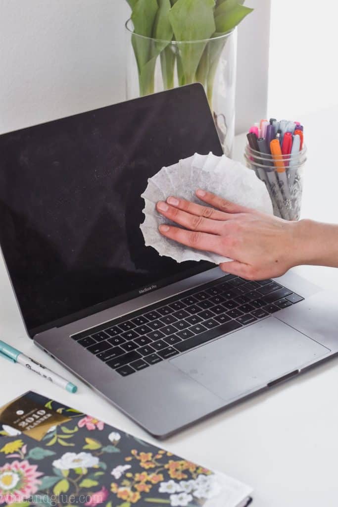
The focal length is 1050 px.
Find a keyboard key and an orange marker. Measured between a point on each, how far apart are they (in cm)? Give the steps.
Keyboard key: at (208, 335), depth: about 122.4 cm
Orange marker: at (277, 155), depth: about 144.6 cm
Difference in the image plane: about 25.2 cm
Depth difference = 144.6 - 122.4 = 22.2 cm
Total distance = sqrt(difference in the image plane^2 + depth difference^2) = sqrt(25.2^2 + 22.2^2) = 33.6 cm
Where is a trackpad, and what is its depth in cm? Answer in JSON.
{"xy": [249, 358], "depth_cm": 118.7}
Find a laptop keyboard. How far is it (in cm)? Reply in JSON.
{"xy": [183, 321], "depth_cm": 125.0}
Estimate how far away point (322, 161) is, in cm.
173.2
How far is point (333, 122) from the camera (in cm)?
190.0
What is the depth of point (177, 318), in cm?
125.6
